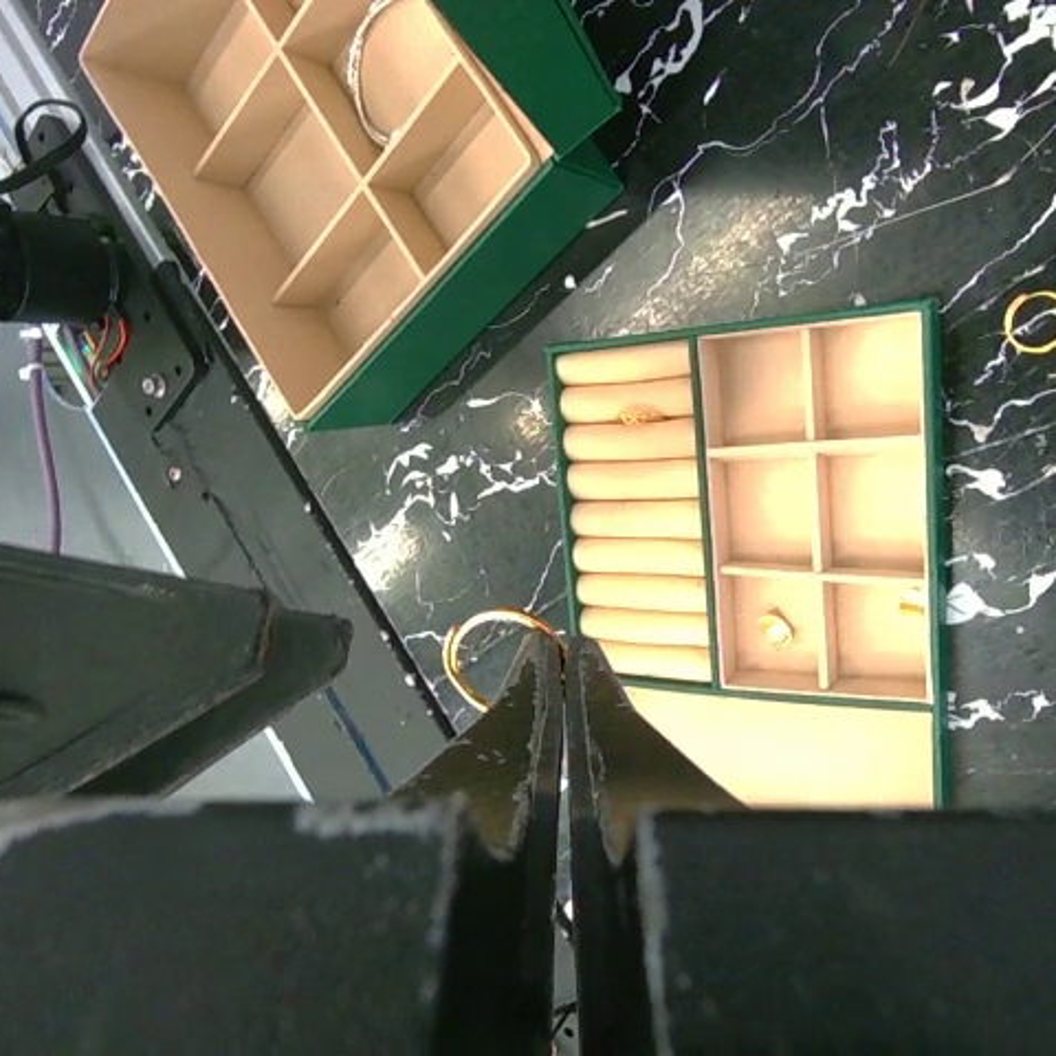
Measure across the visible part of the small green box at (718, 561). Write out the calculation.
Actual size ~ 15.4 cm
Opposite edges: (571, 567), (945, 553)
Apparent size = sqrt((945 - 571)**2 + (567 - 553)**2) = 374 px
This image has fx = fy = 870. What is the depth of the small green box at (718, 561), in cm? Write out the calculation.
Distance = focal length * actual size / apparent size = 870 * 15.4 / 374 = 35.8 cm
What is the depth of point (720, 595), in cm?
35.3
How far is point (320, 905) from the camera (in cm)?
3.2
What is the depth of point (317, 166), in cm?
43.3
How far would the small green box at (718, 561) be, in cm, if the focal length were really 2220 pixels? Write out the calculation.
Distance = focal length * actual size / apparent size = 2220 * 15.4 / 374 = 91.4 cm
